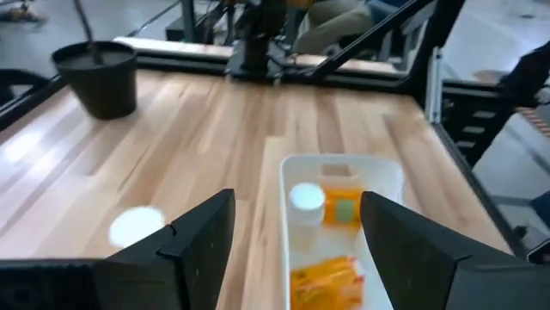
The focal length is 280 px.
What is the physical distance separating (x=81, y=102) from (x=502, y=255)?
56.0cm

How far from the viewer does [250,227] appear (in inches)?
13.02

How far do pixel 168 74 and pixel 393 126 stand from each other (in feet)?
1.62

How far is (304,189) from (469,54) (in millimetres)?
3821

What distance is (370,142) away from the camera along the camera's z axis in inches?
18.97

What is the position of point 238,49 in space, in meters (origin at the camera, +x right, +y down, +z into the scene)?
(-0.095, -0.264, 0.681)

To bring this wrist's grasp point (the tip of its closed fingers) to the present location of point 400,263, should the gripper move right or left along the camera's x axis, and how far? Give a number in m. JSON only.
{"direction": "right", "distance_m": 0.025}

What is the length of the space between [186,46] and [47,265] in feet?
2.64

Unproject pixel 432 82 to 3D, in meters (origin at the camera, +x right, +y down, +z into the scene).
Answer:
(0.321, -0.155, 0.570)

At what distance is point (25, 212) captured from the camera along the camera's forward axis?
32.3 cm

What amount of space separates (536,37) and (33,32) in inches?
251.25

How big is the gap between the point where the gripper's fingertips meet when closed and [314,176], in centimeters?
22.0

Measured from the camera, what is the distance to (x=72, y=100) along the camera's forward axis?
51.3 cm

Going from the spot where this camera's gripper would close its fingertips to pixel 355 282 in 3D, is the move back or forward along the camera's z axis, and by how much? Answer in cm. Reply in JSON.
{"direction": "forward", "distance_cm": 13.0}

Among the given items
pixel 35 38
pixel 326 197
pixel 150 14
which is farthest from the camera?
pixel 150 14

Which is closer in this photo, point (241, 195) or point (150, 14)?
point (241, 195)

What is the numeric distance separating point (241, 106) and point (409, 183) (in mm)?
328

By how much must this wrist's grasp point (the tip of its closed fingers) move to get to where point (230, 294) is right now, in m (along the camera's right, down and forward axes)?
(-0.055, 0.114, 0.160)

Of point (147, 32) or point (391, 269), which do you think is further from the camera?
point (147, 32)

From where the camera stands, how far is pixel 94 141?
0.43 m

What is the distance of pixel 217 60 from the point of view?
2.184ft

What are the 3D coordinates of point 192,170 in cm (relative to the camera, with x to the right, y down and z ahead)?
(-12.2, 1.8, 39.9)

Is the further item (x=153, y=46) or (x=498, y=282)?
(x=153, y=46)

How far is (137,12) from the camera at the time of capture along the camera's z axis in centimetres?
378.5

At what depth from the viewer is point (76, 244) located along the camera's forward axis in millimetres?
297

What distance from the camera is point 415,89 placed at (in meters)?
0.62

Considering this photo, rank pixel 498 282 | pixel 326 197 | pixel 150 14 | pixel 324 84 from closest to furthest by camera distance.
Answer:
pixel 498 282 < pixel 326 197 < pixel 324 84 < pixel 150 14
